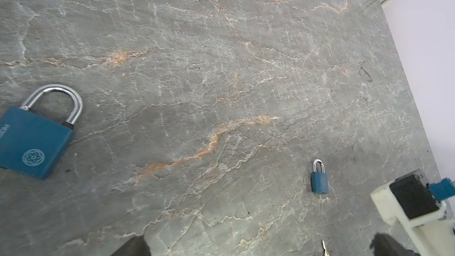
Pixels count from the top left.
Question: Suppose someone pokes the silver shackle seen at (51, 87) so it slides right in the picture; does it go away from the centre or toward the centre of the frame?
Answer: toward the centre

Question: Going from the top of the image toward the bottom, which do you get to later: the padlock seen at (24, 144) or the silver shackle?
Answer: the padlock

Question: Suppose a haze effect is added that grows stronger toward the top of the picture; which of the silver shackle or the padlock looks hazier?
Answer: the silver shackle

